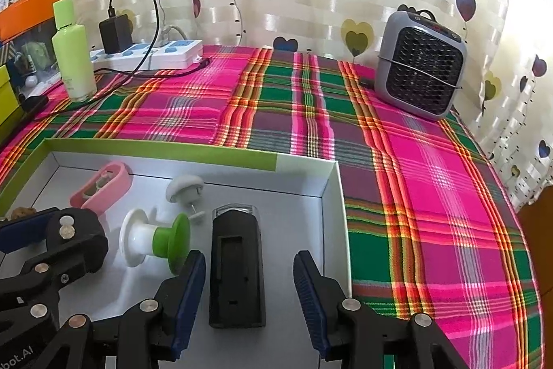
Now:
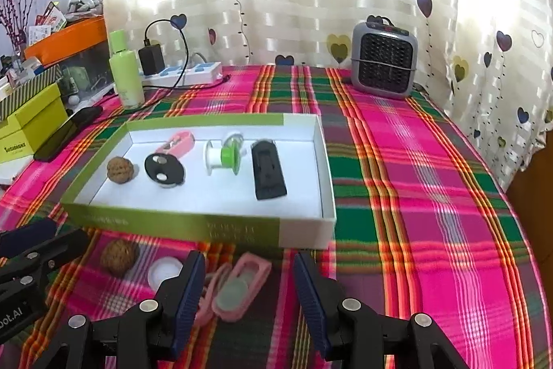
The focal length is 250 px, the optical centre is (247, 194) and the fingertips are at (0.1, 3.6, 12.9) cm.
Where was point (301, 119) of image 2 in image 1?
[304, 163]
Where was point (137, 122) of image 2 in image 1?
[62, 140]
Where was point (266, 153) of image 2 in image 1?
[236, 241]
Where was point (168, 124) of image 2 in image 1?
[99, 147]
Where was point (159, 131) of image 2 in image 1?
[88, 157]
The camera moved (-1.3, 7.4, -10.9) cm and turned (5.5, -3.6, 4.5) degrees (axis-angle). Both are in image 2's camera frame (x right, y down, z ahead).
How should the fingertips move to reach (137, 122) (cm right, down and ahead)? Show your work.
Same point in image 1: (62, 140)
Lens distortion: large, but it mostly cancels out here
Corrected for the turn = (62, 140) rotated by (-5.5, 3.6, -4.5) degrees = (85, 180)
Parallax in y = 180 − 122 = 58 px
Pixels from centre = 180 − 194 = -14 px
Depth = (focal length × move down − pixels from centre × move ahead) / parallax = (250 × 7.4 − (-14) × (-10.9)) / 58 = (1850 − 152.6) / 58 = 1697.4 / 58 = 29.3 cm
Right of the camera ≈ -14.2 cm
Down from the camera ≈ -9.3 cm
From the fingertips = (right, down, depth) − fingertips = (-14.2, -9.3, 29.3) − (0.1, 3.6, 12.9) = (-14.3, -12.9, 16.4) cm
Between the fingers? no
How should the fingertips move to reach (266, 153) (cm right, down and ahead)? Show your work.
Same point in image 1: (236, 241)
Lens distortion: small
Corrected for the turn = (236, 241) rotated by (-5.5, 3.6, -4.5) degrees = (256, 266)
Parallax in y = 266 − 153 = 113 px
Pixels from centre = 266 − 194 = 72 px
Depth = (focal length × move down − pixels from centre × move ahead) / parallax = (250 × 7.4 − 72 × (-10.9)) / 113 = (1850 − (-784.8)) / 113 = 2634.8 / 113 = 23.3 cm
Right of the camera = (x − centre x) × depth / focal length = (266 − 247) × 23.3 / 250 = 1.8 cm
Down from the camera = (y − centre y) × depth / focal length = (153 − 194) × 23.3 / 250 = -3.8 cm
From the fingertips = (right, down, depth) − fingertips = (1.8, -3.8, 23.3) − (0.1, 3.6, 12.9) = (1.7, -7.4, 10.4) cm
Between the fingers? no
